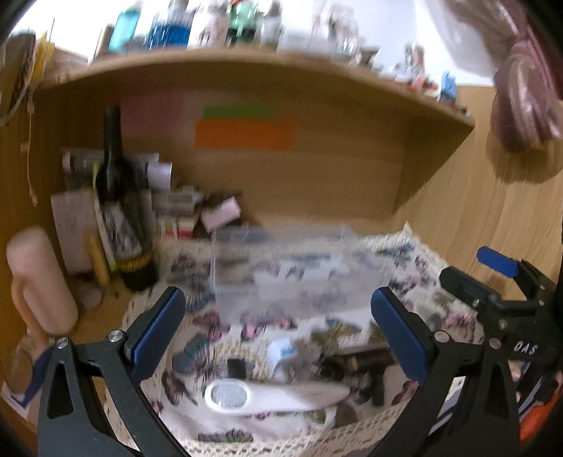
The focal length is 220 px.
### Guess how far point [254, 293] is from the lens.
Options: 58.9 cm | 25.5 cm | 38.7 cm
25.5 cm

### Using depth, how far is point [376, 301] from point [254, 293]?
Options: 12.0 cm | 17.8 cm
17.8 cm

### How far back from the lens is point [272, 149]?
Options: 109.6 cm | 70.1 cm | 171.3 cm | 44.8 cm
44.8 cm

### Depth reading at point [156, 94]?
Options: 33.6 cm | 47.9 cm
33.6 cm

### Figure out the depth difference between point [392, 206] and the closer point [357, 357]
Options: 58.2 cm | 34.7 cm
34.7 cm

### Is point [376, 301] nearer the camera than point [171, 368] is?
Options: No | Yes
Yes

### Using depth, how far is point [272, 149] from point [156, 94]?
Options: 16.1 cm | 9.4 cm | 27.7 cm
27.7 cm

